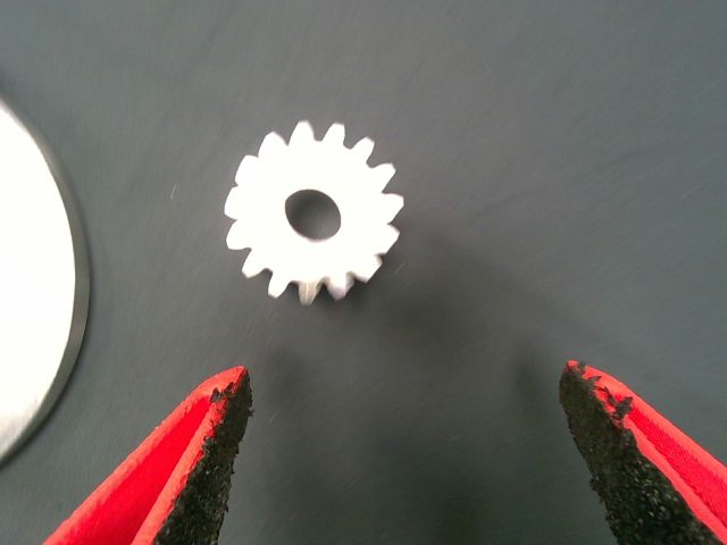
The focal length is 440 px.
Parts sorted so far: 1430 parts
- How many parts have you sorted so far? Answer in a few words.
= 1430 parts
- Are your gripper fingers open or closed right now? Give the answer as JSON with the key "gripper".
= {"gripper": "open"}
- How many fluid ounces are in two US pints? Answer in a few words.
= 32 fluid ounces
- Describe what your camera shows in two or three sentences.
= A white gear with a hole in its centre lies on a dark, lightly scratched surface. Part of a white object with a curved edge is visible at the left. Two red gripper fingers with rough black inner edges reach in from the bottom corners.
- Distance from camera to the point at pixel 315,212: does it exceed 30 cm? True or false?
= false
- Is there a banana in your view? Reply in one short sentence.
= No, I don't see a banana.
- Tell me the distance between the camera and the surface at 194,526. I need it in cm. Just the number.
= 7
